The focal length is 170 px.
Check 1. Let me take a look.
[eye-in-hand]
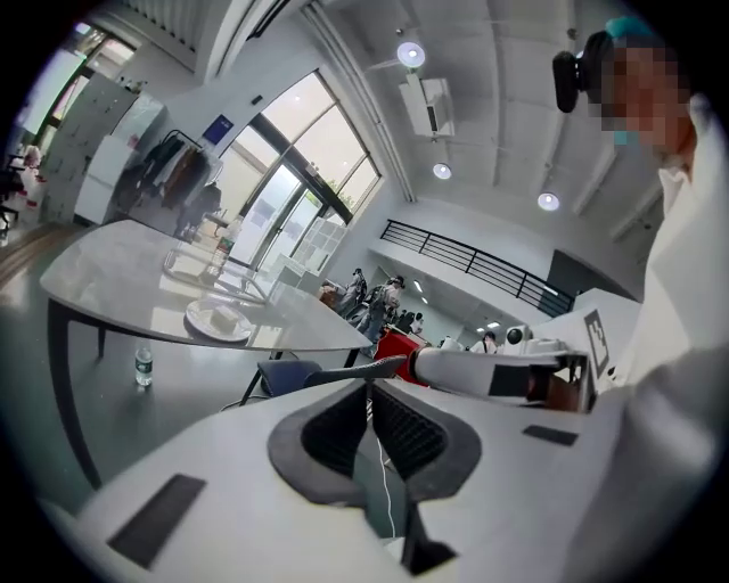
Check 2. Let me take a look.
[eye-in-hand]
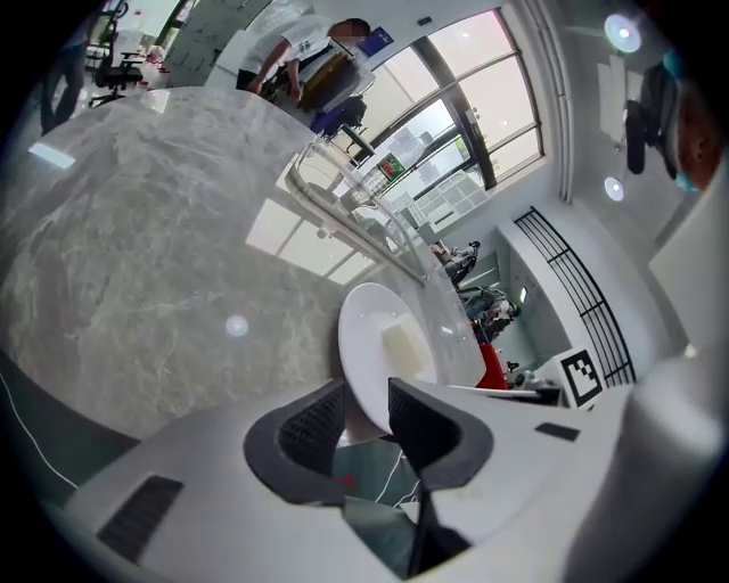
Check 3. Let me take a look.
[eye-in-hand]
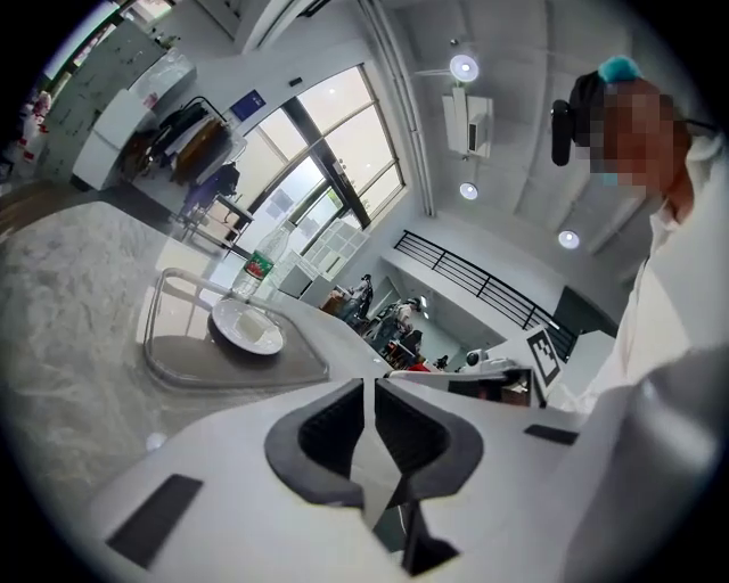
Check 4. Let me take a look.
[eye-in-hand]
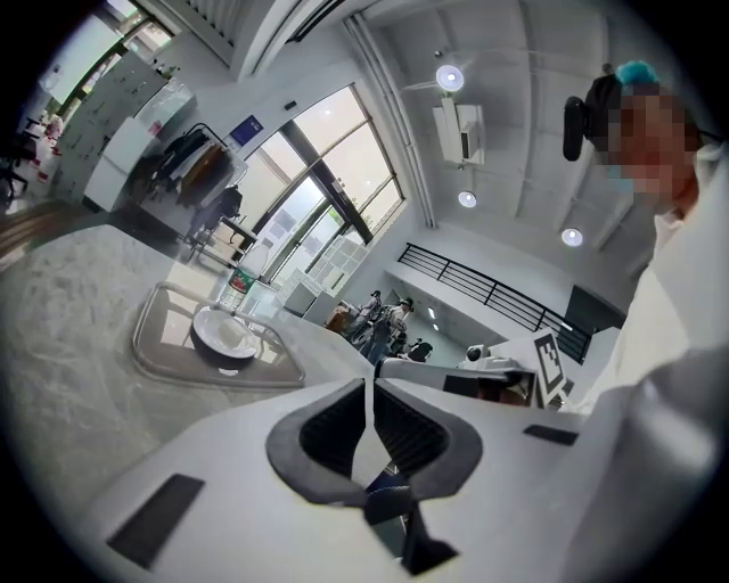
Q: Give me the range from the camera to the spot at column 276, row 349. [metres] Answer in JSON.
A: {"value_m": 0.43}
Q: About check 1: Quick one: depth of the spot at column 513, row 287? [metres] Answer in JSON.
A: {"value_m": 3.64}
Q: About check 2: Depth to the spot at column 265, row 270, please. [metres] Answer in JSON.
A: {"value_m": 0.11}
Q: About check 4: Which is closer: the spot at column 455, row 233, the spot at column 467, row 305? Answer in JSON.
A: {"value": "spot at column 467, row 305"}
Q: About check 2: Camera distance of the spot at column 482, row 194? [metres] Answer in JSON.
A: {"value_m": 2.36}
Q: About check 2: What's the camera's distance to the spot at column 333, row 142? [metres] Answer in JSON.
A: {"value_m": 2.30}
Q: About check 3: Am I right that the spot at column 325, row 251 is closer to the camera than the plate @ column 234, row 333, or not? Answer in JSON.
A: {"value": false}
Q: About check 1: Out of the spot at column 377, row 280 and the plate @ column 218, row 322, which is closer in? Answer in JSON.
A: {"value": "plate @ column 218, row 322"}
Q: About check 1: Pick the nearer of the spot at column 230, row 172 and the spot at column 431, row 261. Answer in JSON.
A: {"value": "spot at column 230, row 172"}
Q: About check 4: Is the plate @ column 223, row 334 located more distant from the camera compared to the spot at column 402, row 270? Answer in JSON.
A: {"value": false}
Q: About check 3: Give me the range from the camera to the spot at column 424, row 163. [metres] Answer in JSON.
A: {"value_m": 3.89}
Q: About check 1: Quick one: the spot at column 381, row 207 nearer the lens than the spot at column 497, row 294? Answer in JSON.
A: {"value": false}
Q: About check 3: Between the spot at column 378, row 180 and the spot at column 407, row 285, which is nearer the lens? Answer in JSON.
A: {"value": "spot at column 378, row 180"}
